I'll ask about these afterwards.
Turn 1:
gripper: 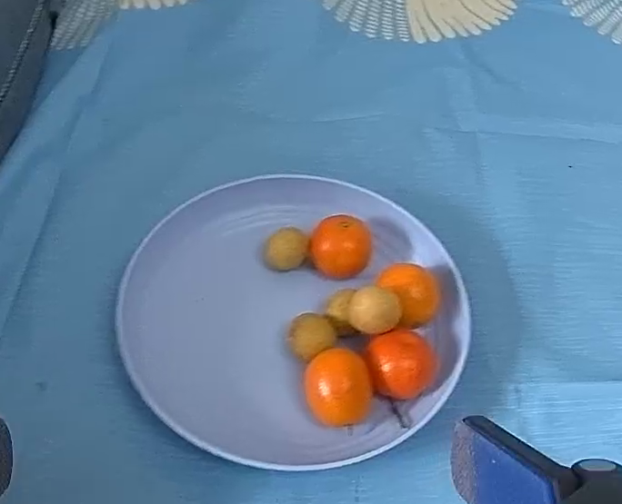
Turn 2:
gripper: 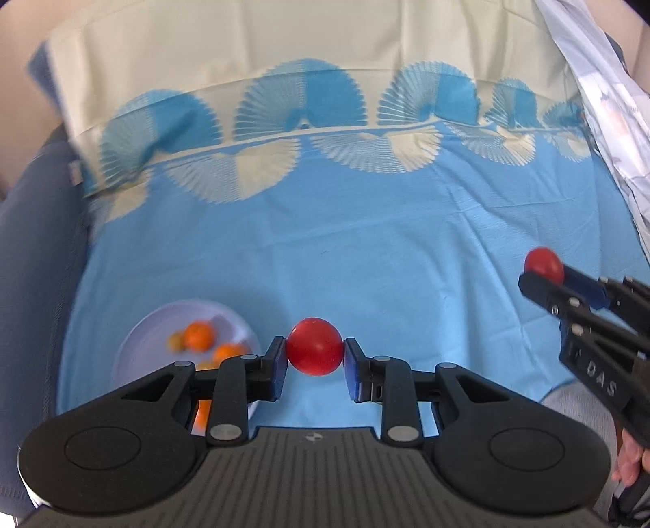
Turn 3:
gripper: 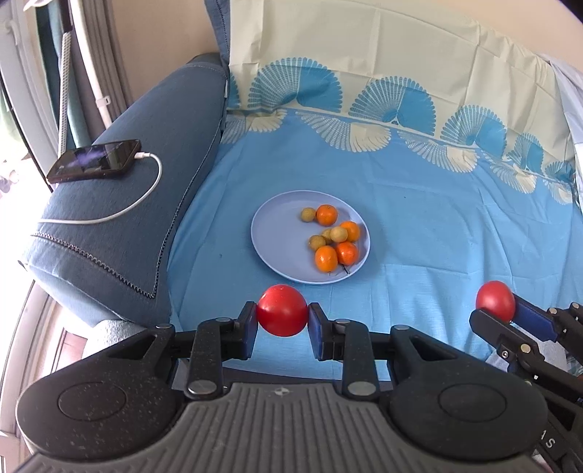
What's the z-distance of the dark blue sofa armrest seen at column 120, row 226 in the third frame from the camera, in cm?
28.4 centimeters
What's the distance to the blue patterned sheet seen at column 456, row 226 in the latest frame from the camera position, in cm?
48.4 centimeters
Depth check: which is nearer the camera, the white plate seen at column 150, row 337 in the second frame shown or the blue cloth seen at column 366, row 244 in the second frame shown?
the white plate
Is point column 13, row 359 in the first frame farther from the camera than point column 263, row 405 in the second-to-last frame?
yes
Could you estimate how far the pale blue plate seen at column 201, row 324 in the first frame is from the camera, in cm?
37.4 centimeters
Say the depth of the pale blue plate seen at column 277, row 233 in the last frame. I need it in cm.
44.3 centimeters
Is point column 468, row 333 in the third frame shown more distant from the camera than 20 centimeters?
yes
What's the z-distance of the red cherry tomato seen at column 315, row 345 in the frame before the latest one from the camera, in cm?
13.4 centimeters
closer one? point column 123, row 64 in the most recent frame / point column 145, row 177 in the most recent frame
point column 145, row 177 in the most recent frame
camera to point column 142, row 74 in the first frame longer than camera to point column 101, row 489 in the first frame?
yes
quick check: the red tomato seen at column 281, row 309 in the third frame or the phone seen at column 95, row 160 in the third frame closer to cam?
the red tomato
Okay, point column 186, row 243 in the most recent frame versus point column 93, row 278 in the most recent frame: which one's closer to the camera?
point column 93, row 278 in the most recent frame
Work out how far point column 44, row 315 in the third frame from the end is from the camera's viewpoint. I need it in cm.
37.8 centimeters
